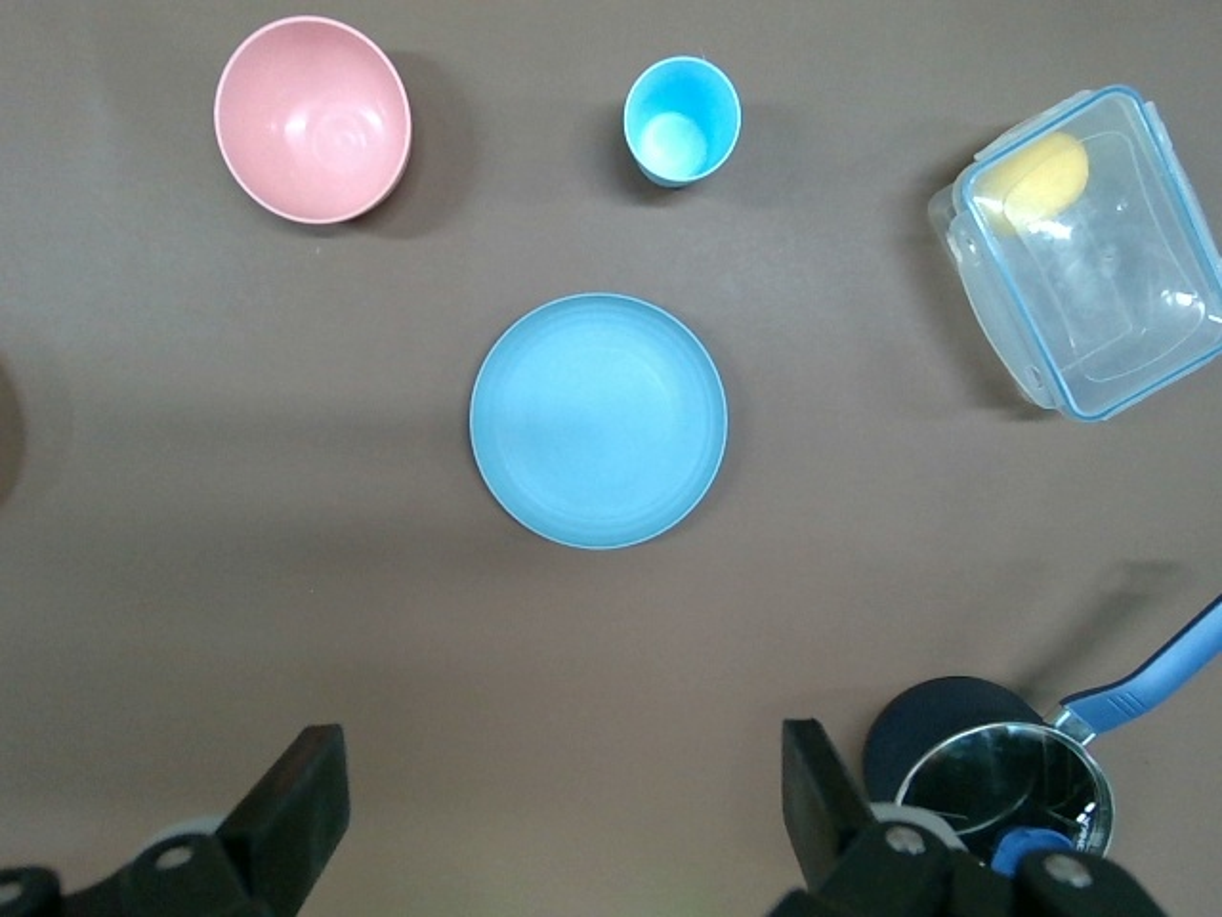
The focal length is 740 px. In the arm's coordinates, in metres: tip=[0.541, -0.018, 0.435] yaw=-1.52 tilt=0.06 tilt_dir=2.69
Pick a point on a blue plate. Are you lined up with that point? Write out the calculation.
Blue plate: at (600, 421)
Where the gripper would land: (611, 445)
Error right in the picture ≈ -0.008 m
Error up in the picture ≈ 0.020 m
Picture right, in the arm's axes = (cos(yaw), sin(yaw)) = (cos(-1.52), sin(-1.52)) = (0.051, -0.999)
Picture up, in the arm's axes = (-sin(yaw), cos(yaw)) = (0.999, 0.051)
Move = error right × picture right + error up × picture up = -0.008 × (0.051, -0.999) + 0.020 × (0.999, 0.051) = (0.020, 0.009) m
New position = tip + move = (0.541, -0.018) + (0.020, 0.009) = (0.561, -0.009) m
Distance to move = √(0.020² + 0.009²) = 0.022 m
Lined up (within 0.02 m)? 0.022 ≥ 0.02, so no
